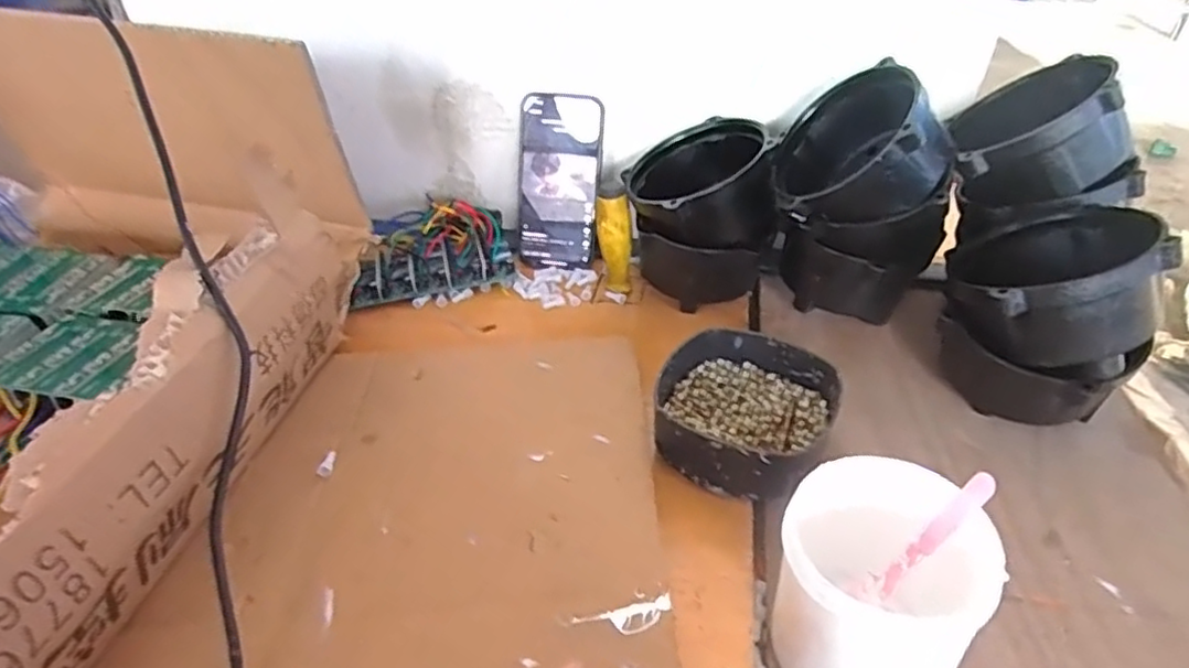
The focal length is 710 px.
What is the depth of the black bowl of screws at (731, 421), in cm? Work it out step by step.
Edge pixels: (654, 412), (838, 412)
True size ≈ 13.1 cm
Size in pixels = 838 - 654 = 184 px
Distance from the camera = focal length * true size / size in pixels = 710 * 13.1 / 184 = 50.5 cm
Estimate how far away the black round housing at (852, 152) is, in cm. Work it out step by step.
Edge pixels: (774, 152), (954, 152)
True size ≈ 14.2 cm
Size in pixels = 954 - 774 = 180 px
Distance from the camera = focal length * true size / size in pixels = 710 * 14.2 / 180 = 56.0 cm
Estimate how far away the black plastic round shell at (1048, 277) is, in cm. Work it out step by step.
Edge pixels: (949, 307), (1181, 248)
True size ≈ 16.9 cm
Size in pixels = sqrt((1181 - 949)^2 + (307 - 248)^2) = 239 px
Distance from the camera = focal length * true size / size in pixels = 710 * 16.9 / 239 = 50.2 cm
